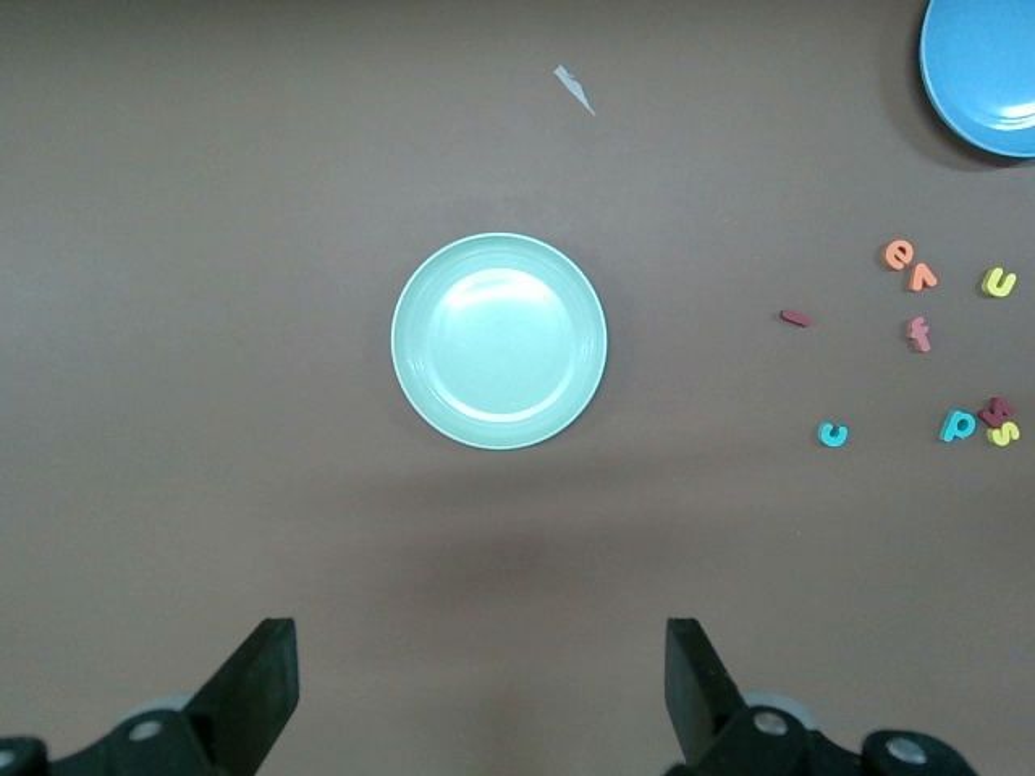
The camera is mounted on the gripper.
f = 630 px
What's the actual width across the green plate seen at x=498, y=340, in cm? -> 19.9 centimetres wide.
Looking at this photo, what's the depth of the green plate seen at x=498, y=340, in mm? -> That's 591 millimetres.
